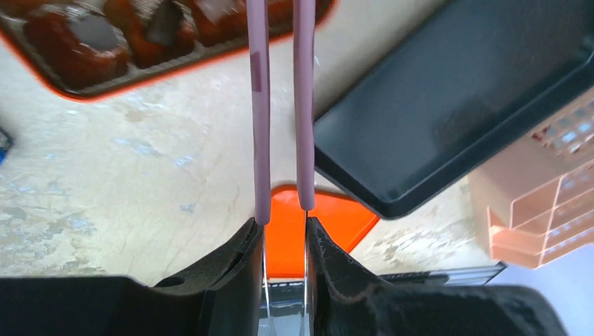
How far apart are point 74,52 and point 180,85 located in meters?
0.073

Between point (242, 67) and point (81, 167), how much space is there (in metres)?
0.174

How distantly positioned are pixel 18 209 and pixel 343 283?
0.352m

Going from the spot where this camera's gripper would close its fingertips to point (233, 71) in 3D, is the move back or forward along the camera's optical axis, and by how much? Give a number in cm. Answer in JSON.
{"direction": "forward", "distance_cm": 10.5}

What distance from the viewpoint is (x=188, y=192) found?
12.96 inches

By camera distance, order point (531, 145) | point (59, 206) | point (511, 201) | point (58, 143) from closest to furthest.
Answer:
point (58, 143) → point (59, 206) → point (511, 201) → point (531, 145)

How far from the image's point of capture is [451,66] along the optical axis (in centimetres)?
31.2

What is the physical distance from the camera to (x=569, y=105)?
0.399 m

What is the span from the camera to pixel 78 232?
32.3cm

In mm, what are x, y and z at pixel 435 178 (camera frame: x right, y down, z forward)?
(190, 11, 426)

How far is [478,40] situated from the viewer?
30.0cm

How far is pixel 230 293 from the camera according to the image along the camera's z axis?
0.067 metres

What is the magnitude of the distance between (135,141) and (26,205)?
127 millimetres

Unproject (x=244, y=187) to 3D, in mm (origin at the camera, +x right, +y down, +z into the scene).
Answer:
(-66, 19, 347)

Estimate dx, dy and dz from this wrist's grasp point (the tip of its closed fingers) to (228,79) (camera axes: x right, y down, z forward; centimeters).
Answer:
(-5.5, -10.3, 10.9)

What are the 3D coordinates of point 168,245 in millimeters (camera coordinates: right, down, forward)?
(-167, 93, 377)

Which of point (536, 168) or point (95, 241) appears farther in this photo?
point (536, 168)

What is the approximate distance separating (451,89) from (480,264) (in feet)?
1.959

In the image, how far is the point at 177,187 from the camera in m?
0.320

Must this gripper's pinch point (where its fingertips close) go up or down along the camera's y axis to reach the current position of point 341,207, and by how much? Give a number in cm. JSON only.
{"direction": "down", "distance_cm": 2.5}

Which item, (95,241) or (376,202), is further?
(376,202)

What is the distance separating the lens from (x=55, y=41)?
0.578 ft

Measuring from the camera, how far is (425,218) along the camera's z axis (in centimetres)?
51.4

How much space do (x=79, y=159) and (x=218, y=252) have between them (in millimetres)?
248

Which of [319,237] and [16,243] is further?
[16,243]

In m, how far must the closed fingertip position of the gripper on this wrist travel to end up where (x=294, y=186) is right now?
0.218

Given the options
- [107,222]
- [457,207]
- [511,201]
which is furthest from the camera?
[457,207]
